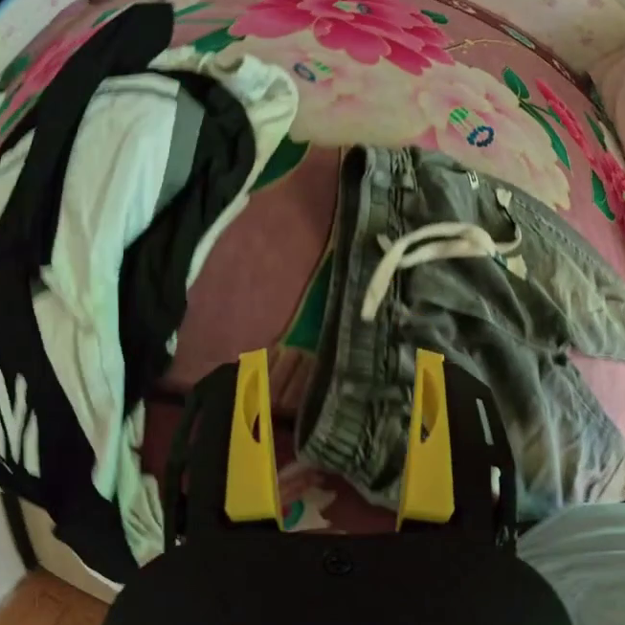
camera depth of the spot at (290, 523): 230 mm
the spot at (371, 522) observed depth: 242 mm
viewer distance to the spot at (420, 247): 259 mm
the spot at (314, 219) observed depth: 296 mm
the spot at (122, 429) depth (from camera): 201 mm
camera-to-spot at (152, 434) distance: 235 mm
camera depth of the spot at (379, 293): 247 mm
